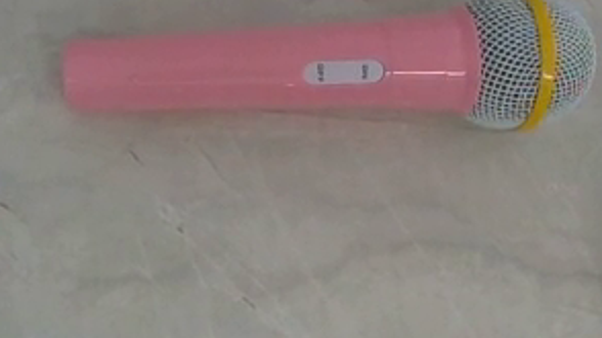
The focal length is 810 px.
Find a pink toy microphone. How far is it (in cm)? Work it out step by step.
Pixel: (504, 60)
Edge pixels: (64, 57), (594, 57)
Apparent span = 594 - 64 = 530 px
Real span: about 17.3 cm
Depth = focal length * real span / apparent span = 810 * 17.3 / 530 = 26.4 cm
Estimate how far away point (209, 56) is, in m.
0.251
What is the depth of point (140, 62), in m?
0.246
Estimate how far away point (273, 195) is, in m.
0.273
